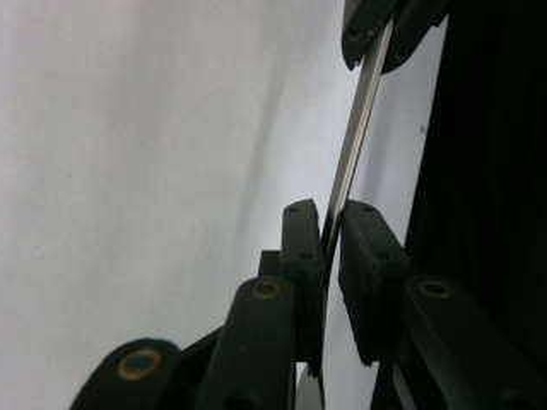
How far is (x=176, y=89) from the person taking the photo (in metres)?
0.16

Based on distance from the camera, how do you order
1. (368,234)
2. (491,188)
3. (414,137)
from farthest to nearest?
1. (491,188)
2. (414,137)
3. (368,234)

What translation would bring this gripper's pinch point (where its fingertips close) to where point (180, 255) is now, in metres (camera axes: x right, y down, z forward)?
(-0.055, 0.013, 0.044)

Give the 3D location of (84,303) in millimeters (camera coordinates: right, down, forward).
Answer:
(-77, 41, 157)

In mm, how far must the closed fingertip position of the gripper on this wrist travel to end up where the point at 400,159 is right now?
63

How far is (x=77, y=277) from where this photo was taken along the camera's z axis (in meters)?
0.16

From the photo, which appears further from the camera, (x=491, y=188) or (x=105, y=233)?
(x=491, y=188)

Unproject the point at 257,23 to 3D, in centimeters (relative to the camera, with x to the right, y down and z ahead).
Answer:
(-0.7, -7.8, 15.9)

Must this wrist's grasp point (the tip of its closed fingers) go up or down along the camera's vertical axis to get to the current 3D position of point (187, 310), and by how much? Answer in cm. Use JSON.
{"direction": "down", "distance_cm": 3.6}

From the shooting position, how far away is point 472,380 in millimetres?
44

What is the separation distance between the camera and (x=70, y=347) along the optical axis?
157 millimetres

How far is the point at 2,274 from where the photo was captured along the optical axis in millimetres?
158

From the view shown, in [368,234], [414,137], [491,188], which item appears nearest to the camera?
[368,234]

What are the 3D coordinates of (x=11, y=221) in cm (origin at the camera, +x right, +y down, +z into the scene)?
(-10.8, 0.7, 15.9)

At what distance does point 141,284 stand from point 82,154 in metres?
0.06

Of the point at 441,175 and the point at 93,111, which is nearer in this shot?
the point at 93,111

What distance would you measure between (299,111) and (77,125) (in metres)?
0.09

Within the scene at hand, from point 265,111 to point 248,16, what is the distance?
42 mm

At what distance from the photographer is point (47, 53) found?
0.526 feet

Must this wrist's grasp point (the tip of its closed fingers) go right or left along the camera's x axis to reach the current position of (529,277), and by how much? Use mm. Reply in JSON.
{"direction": "right", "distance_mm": 113}

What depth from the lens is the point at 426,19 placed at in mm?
97

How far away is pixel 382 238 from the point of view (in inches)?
3.05

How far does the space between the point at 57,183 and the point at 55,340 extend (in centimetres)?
6.5

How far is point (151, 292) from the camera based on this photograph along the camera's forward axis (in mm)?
157

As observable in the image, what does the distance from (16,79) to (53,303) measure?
0.309 feet

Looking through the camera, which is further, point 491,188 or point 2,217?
point 491,188

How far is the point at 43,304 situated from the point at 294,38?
15.3 cm
